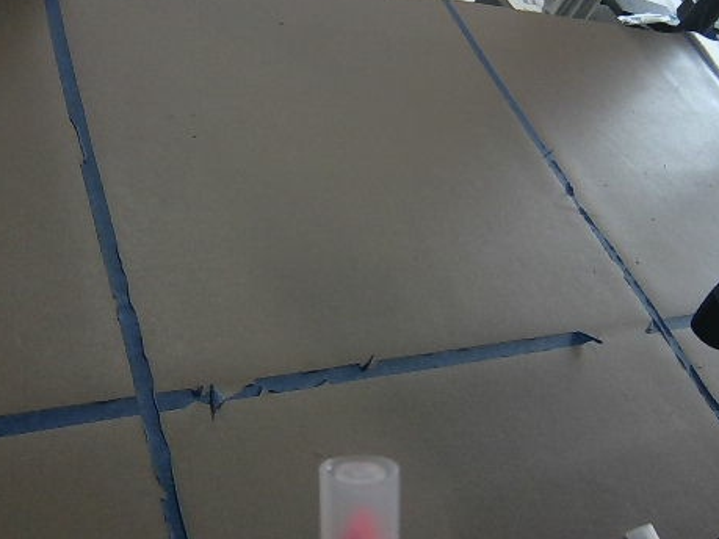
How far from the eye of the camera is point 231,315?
407 millimetres

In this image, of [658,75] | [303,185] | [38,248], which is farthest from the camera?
[658,75]

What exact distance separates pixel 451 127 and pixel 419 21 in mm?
151

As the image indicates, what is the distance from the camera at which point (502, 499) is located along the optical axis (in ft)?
1.348

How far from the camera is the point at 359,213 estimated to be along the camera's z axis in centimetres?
50.2

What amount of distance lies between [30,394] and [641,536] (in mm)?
339

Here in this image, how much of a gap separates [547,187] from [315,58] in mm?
221

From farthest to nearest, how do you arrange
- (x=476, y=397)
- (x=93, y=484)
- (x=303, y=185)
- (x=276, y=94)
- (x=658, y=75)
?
(x=658, y=75) > (x=276, y=94) > (x=303, y=185) > (x=476, y=397) > (x=93, y=484)

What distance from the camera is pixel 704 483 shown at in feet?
1.595

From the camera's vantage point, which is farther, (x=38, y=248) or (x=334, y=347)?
(x=334, y=347)

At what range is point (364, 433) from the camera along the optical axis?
398 millimetres

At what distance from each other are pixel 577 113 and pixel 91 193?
0.490m

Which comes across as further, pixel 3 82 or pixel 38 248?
pixel 3 82

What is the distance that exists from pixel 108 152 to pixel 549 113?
429mm

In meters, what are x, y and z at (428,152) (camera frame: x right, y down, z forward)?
(0.054, -0.093, 0.580)

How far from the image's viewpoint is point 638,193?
26.62 inches

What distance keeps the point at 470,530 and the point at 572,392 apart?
0.137 meters

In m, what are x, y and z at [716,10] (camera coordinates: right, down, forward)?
(0.520, -0.379, 1.085)

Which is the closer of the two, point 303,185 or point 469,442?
point 469,442

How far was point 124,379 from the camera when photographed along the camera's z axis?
14.02 inches

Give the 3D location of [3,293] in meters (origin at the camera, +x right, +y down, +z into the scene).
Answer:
(-0.178, 0.012, 0.355)

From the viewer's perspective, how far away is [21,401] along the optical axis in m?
0.328

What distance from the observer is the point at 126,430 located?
34.2cm
